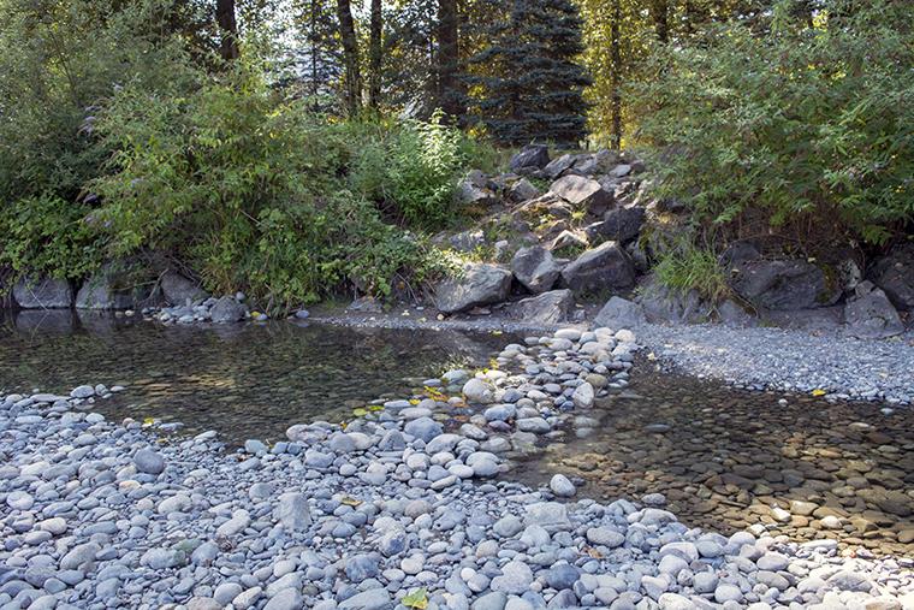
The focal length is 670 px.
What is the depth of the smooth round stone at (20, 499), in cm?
334.2
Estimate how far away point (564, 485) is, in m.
3.498
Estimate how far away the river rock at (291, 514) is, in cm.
314.6
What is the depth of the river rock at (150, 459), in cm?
375.8
